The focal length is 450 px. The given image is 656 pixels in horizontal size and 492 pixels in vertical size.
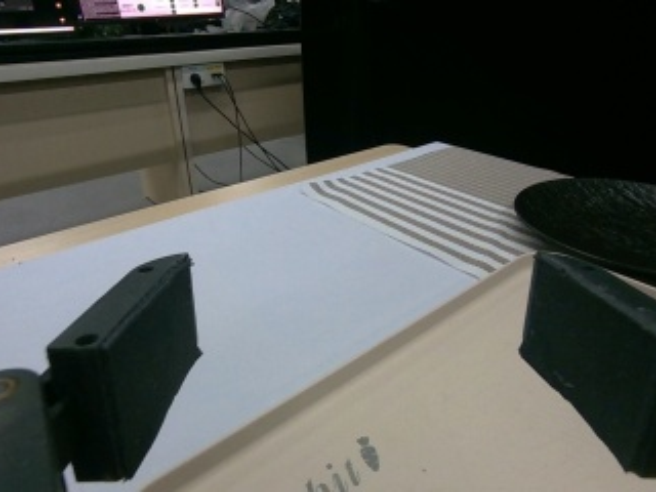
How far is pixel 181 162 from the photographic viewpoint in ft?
5.24

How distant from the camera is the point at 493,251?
420 millimetres

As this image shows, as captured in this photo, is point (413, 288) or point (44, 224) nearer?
point (413, 288)

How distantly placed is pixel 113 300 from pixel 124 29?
2.01m

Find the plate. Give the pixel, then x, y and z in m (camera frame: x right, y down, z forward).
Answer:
(648, 220), at (0.318, -0.025, 0.439)

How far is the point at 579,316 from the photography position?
83 millimetres

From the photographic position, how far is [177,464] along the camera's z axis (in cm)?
20.9

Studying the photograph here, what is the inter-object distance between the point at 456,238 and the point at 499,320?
0.13 metres

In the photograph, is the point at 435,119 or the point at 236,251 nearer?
the point at 236,251

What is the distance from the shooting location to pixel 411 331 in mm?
301

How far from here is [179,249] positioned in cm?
42.2

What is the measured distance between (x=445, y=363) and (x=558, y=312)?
205mm

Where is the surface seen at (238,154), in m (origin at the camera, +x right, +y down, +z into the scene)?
(-0.349, -0.358, 1.745)

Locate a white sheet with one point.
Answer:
[199,255]

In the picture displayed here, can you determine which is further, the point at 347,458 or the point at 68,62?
the point at 68,62

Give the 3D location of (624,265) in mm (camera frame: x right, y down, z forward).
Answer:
(243, 16, 363)

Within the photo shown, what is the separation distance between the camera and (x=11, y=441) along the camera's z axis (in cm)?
5.1

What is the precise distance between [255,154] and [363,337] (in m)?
1.61

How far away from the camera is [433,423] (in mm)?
242
